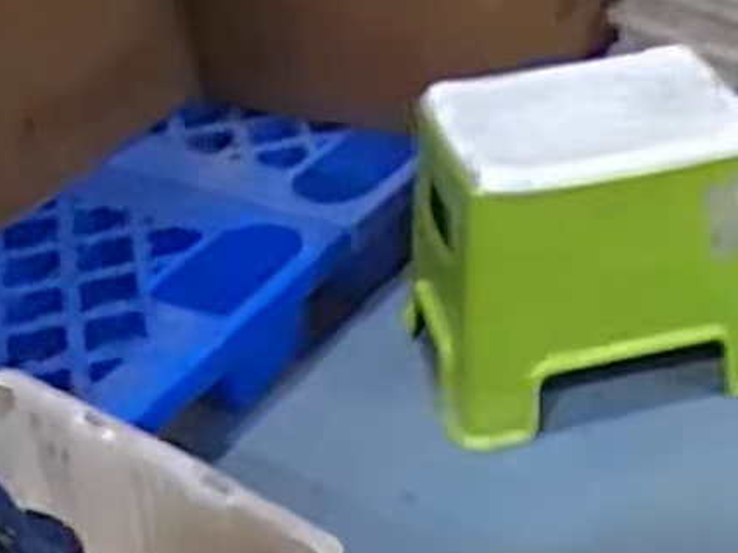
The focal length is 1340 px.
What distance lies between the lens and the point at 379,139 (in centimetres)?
148.6

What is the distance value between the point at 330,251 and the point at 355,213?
4.04 inches

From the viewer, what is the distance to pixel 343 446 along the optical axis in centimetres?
133.3

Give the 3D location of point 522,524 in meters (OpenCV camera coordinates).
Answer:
(0.143, 0.231, 1.235)

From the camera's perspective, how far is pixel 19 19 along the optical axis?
4.266 feet

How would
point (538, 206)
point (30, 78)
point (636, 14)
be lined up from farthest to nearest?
point (636, 14), point (30, 78), point (538, 206)

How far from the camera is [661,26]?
1.45 m

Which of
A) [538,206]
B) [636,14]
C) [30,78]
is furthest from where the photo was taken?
[636,14]

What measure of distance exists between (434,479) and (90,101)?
1.607ft

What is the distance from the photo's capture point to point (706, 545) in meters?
1.20

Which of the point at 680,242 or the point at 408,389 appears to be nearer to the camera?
the point at 680,242

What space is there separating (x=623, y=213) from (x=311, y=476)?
388mm

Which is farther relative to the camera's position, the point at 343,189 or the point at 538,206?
the point at 343,189

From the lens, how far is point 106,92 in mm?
1313

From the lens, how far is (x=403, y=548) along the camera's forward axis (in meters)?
1.21

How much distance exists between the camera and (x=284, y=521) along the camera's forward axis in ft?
2.61

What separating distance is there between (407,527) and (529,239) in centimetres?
29.0

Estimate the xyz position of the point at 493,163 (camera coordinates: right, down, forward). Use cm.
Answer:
(10.7, -9.7, 114.8)

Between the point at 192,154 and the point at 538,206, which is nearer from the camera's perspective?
the point at 538,206

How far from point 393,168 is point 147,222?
26.7 cm

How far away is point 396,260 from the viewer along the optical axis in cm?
144.3

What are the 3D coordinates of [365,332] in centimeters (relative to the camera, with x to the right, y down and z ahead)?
(-0.4, 6.0, 144.4)

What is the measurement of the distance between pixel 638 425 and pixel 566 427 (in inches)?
2.96
